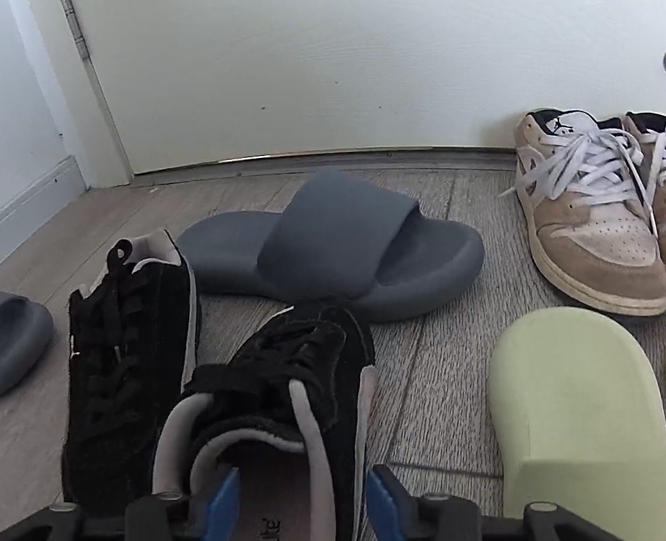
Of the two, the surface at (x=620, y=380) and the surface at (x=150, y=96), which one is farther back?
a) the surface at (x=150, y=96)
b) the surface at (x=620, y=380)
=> a
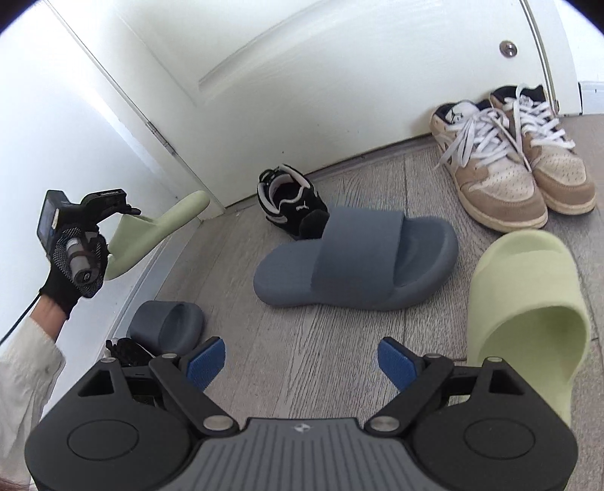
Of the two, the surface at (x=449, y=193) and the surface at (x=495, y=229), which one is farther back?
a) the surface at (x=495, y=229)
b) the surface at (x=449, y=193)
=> b
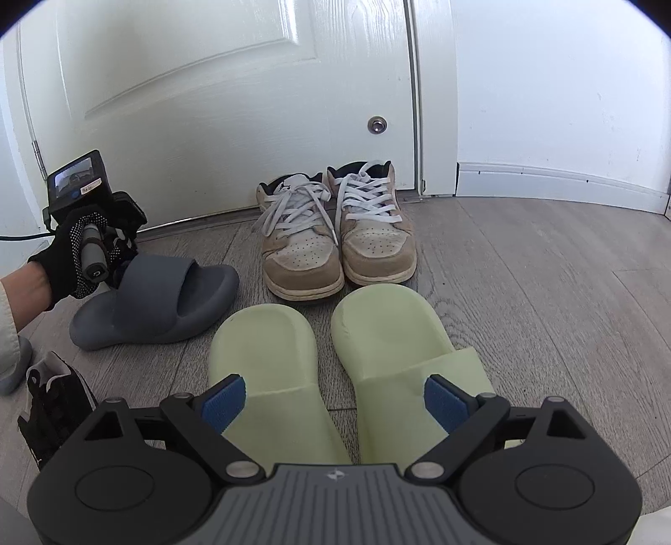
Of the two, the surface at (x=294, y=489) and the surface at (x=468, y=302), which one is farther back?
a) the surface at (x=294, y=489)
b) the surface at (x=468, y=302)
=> b
